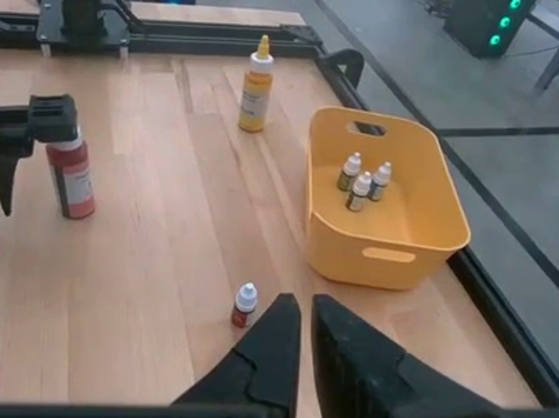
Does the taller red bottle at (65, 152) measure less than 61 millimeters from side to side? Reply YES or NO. YES
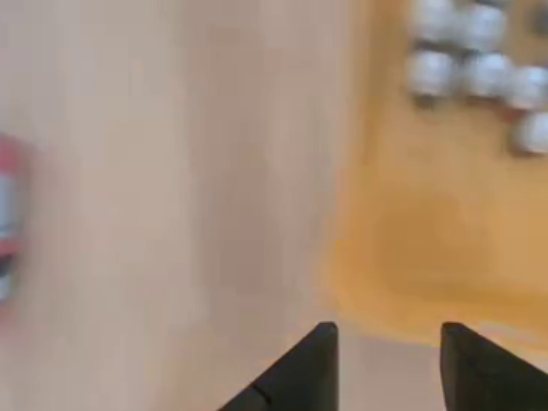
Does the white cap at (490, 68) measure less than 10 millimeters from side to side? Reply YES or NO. NO
